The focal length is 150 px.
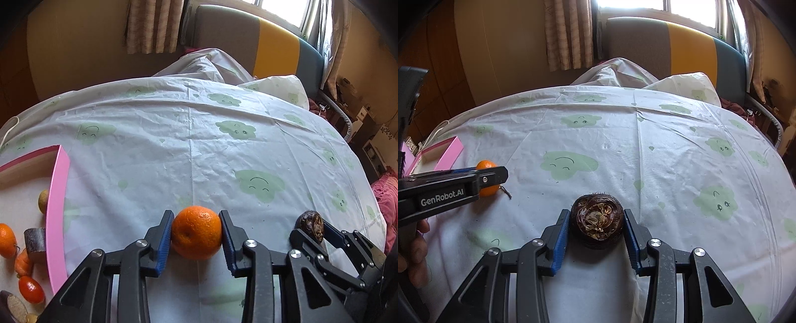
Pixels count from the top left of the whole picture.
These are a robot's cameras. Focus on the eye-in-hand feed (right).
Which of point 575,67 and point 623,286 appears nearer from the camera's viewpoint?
point 623,286

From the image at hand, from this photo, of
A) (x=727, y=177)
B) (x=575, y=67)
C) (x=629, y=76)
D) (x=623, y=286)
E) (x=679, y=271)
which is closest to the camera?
(x=679, y=271)

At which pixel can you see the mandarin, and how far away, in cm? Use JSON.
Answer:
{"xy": [487, 191], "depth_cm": 13.4}

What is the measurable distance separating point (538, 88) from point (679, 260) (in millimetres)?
1386

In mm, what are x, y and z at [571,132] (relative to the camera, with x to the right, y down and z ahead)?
(-35, -59, 213)

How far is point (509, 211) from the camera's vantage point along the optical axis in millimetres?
131

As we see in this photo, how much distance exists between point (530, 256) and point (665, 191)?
0.419 feet

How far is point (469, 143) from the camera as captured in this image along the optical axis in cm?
22.7

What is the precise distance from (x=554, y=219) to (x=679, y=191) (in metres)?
0.122

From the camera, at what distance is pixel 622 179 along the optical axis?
15.2 cm

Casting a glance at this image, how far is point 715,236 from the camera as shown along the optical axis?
10.0 cm

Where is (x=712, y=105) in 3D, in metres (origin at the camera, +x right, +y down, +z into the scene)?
(0.315, -0.184, 0.294)

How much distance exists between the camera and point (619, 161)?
17.0cm

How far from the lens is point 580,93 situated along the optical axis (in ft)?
1.037

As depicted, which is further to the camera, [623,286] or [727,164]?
[727,164]

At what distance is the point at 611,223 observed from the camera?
0.101 meters

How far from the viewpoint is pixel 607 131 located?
0.685 feet

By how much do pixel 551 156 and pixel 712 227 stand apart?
19.4cm

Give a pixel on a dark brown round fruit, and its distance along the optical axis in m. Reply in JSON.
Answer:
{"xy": [597, 225], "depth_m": 0.100}
